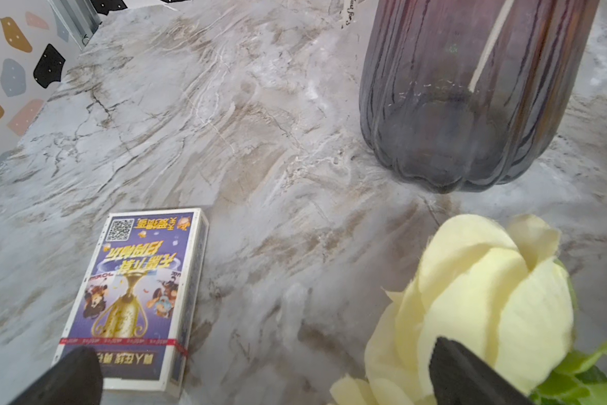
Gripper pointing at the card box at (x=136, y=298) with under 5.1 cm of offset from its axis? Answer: no
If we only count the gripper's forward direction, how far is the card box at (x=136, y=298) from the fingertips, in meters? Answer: about 0.066 m
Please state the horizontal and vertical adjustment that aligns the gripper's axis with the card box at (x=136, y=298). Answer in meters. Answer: 0.066 m to the left and 0.048 m down
